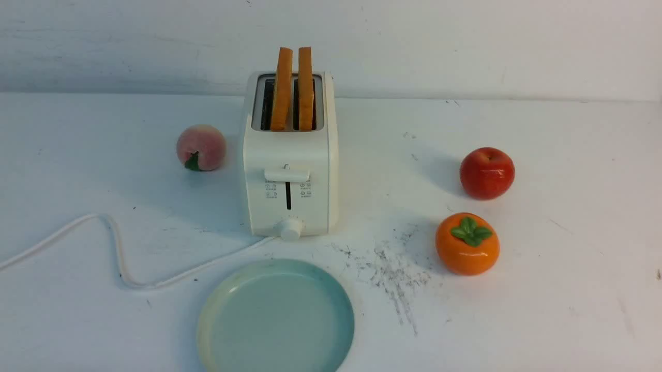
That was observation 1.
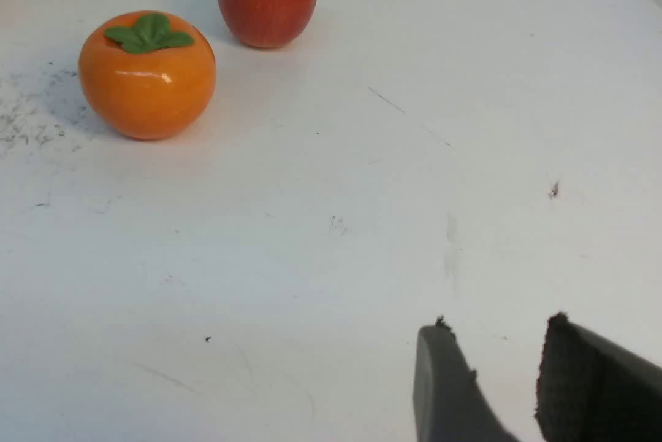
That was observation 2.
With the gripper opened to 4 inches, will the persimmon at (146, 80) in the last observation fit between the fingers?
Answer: Yep.
